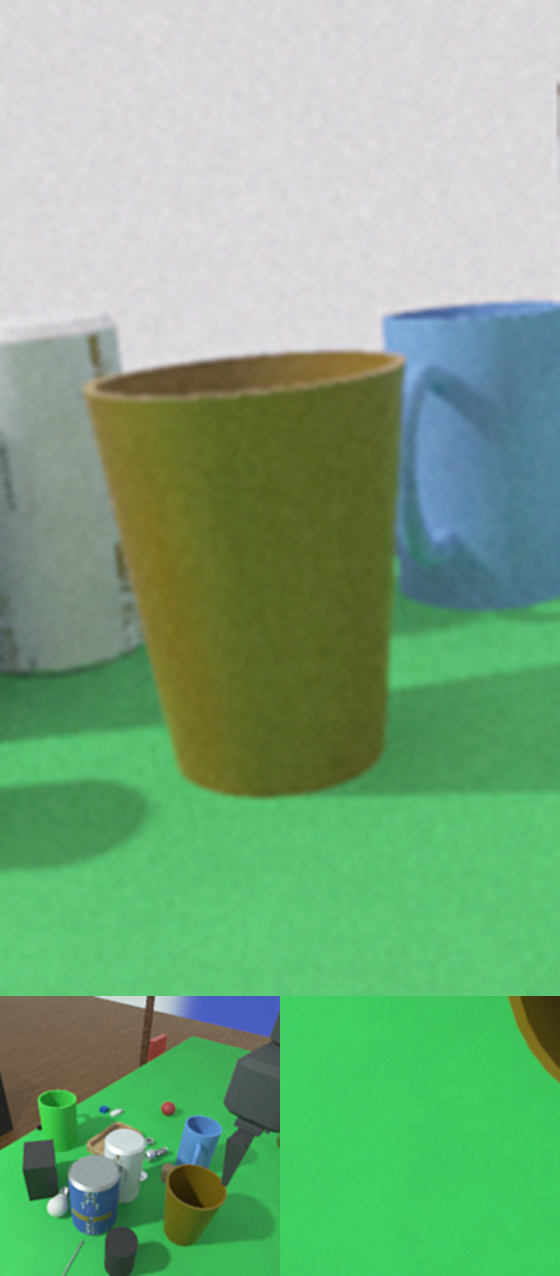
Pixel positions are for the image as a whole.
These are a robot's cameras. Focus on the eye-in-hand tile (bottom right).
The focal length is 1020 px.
the point at (368, 1141) camera distance ... 0.398 metres
the point at (364, 1191) z-depth ... 0.406 metres
camera range to the point at (330, 1209) ... 0.410 metres
range to the point at (292, 1154) ... 0.402 metres
estimated 3D distance, the point at (364, 1191) to the point at (292, 1154) ... 0.032 metres
